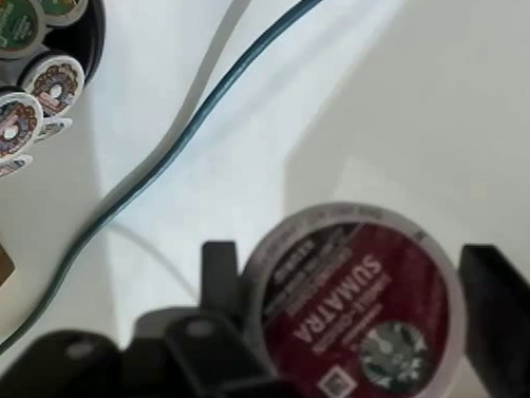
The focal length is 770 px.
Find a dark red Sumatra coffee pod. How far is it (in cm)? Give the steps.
Pixel: (356, 316)
Edge pixels: (277, 228), (446, 394)
Apparent size = sqrt((446 - 277)^2 + (394 - 228)^2) = 237 px
True size ≈ 4.4 cm
Distance from the camera = focal length * true size / apparent size = 770 * 4.4 / 237 = 14.3 cm
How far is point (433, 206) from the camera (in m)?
0.54
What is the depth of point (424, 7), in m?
0.48
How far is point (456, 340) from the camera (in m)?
0.14
